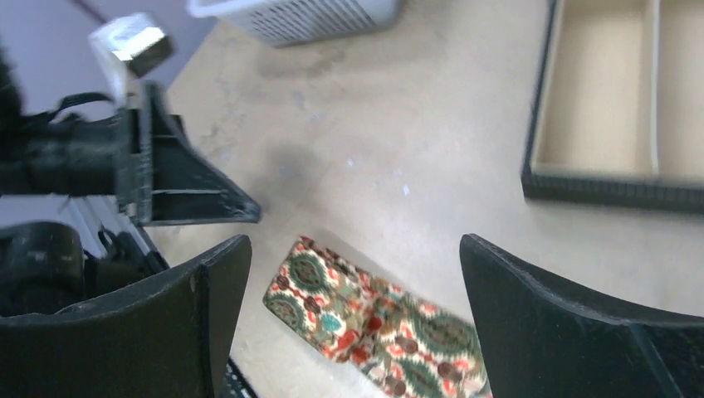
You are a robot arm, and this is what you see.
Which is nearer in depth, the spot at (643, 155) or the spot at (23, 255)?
The spot at (643, 155)

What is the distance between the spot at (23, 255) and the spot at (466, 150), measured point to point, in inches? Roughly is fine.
About 16 inches

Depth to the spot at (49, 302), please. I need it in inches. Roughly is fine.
About 13 inches

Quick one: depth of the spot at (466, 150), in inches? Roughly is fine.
About 12 inches

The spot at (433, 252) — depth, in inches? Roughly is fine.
About 12 inches

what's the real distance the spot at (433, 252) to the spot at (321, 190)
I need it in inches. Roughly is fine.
About 5 inches

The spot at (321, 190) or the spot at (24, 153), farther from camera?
The spot at (321, 190)

